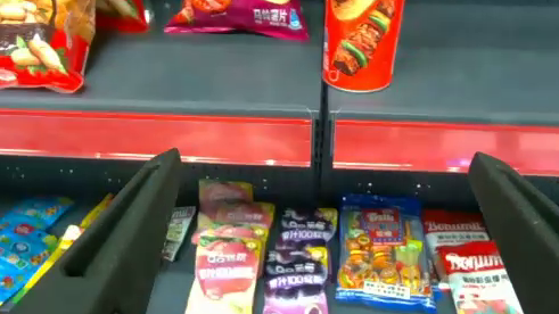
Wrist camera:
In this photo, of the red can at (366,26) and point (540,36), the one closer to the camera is the red can at (366,26).
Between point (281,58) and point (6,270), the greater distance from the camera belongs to point (6,270).
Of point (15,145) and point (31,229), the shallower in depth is point (15,145).
